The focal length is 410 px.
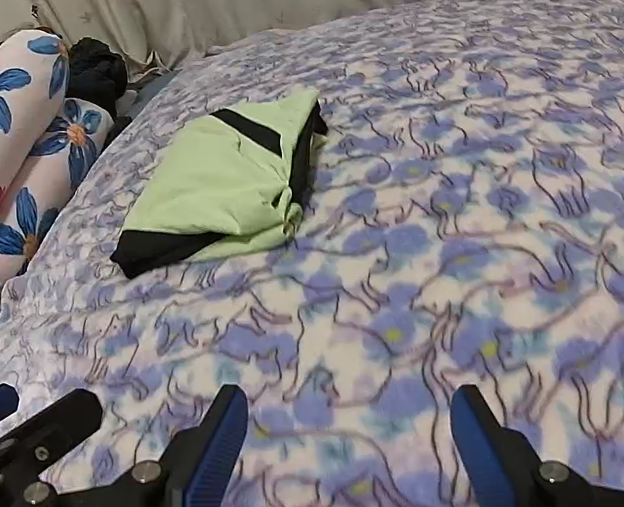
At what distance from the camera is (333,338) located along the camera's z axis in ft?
1.057

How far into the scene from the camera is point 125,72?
3.673 feet

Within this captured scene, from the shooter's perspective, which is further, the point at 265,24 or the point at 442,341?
the point at 265,24

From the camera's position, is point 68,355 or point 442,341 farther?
point 68,355

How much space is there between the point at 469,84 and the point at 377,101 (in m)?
0.145

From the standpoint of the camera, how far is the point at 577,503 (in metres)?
0.058

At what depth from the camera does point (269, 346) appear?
340 millimetres

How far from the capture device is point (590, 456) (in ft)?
0.587

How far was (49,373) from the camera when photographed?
417 mm

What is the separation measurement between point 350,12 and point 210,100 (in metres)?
0.688

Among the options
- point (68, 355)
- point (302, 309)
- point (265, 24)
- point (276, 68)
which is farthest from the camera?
point (265, 24)

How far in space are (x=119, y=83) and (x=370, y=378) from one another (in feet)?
4.129

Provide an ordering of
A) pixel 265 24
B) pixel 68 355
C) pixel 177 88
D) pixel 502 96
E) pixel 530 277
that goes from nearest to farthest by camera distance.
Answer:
pixel 530 277, pixel 68 355, pixel 502 96, pixel 177 88, pixel 265 24

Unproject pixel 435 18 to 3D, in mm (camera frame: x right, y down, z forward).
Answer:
(284, -582, 827)

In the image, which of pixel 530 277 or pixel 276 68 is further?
pixel 276 68

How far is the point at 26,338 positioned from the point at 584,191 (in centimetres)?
76.0

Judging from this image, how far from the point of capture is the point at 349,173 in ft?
1.581

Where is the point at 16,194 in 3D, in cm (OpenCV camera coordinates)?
(-66.2, -14.4, 71.3)

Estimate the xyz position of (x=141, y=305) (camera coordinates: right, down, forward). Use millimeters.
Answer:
(-207, 59, 452)

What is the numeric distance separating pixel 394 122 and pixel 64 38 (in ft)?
4.816

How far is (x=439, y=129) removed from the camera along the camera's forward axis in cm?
48.1

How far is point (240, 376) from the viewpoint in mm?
325

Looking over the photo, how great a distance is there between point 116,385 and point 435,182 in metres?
0.403
